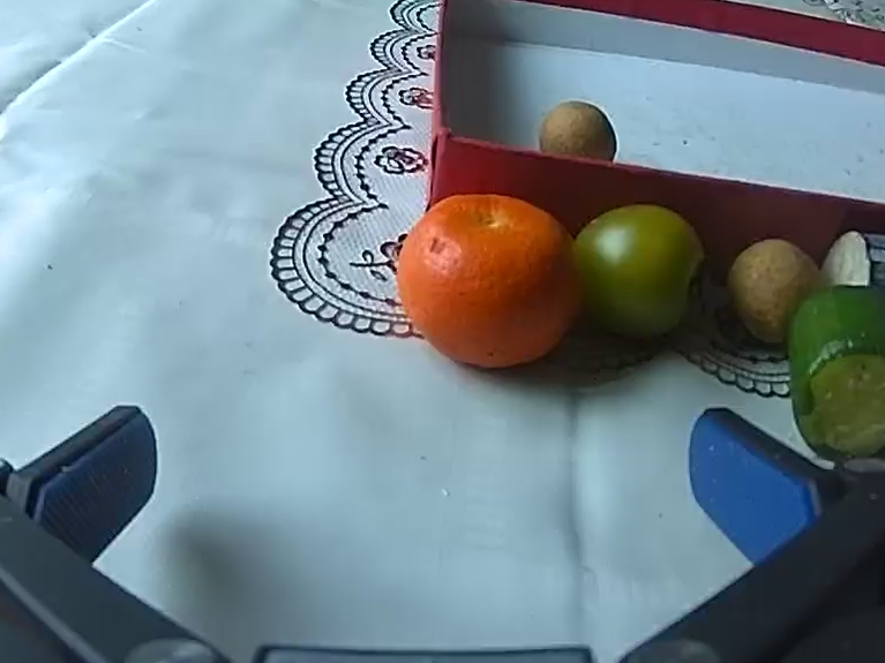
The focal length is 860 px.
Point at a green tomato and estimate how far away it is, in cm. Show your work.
Location: (638, 255)
Edges: (611, 331), (653, 205)
Apparent size = sqrt((653 - 611)^2 + (331 - 205)^2) = 133 px
True size ≈ 3.4 cm
Depth = focal length * true size / apparent size = 860 * 3.4 / 133 = 22.0 cm
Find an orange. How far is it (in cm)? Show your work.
Location: (485, 265)
Edges: (397, 281), (578, 281)
Apparent size = 578 - 397 = 181 px
True size ≈ 4.3 cm
Depth = focal length * true size / apparent size = 860 * 4.3 / 181 = 20.4 cm
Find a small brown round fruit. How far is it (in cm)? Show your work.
Location: (580, 130)
Edges: (541, 124), (614, 134)
Apparent size = sqrt((614 - 541)^2 + (134 - 124)^2) = 74 px
True size ≈ 2.4 cm
Depth = focal length * true size / apparent size = 860 * 2.4 / 74 = 27.9 cm
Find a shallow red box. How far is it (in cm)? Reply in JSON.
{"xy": [754, 120], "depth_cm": 35.1}
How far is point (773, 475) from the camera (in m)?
0.11
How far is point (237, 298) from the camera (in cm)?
21.7
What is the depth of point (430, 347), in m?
0.21
